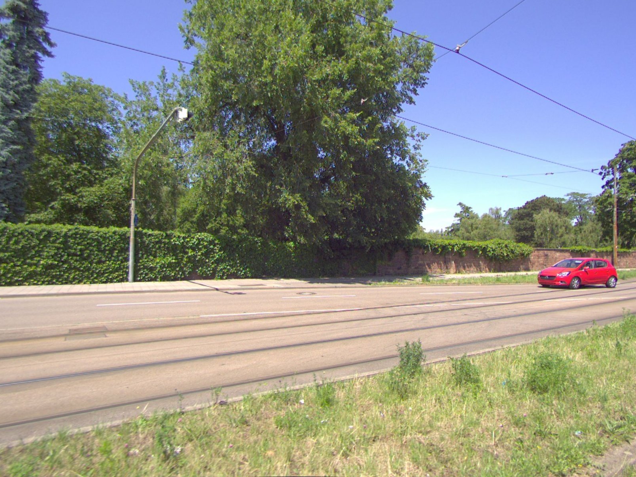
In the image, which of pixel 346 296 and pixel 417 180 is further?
pixel 417 180

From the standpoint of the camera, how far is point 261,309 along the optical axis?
10.3 meters

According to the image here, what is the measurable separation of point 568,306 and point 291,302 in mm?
7936

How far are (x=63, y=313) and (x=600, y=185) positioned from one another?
2436 inches

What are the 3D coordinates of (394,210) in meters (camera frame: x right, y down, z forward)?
(4.73, -1.69, 24.46)

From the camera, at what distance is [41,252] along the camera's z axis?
1585cm

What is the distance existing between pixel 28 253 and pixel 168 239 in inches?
222

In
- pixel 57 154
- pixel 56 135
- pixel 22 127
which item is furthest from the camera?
pixel 56 135

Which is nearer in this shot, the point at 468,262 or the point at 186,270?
the point at 186,270

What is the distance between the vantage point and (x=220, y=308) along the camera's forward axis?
10269mm

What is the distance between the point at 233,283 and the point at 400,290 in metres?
6.91

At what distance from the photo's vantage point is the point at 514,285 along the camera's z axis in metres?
18.9

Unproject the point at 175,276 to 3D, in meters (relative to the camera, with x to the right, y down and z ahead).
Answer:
(-7.01, 1.77, 18.98)

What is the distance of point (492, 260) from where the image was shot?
3328cm

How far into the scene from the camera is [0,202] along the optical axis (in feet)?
53.3

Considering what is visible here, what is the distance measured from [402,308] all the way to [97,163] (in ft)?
82.8

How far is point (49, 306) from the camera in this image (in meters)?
10.2

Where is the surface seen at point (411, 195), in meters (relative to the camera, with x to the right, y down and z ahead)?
(5.63, -2.49, 24.04)

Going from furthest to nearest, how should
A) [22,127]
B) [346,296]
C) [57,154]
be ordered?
[57,154]
[22,127]
[346,296]

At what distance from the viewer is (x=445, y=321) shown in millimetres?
8752

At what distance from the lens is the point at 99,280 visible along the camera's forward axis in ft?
52.2

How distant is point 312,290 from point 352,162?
959cm

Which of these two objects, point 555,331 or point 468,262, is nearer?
point 555,331
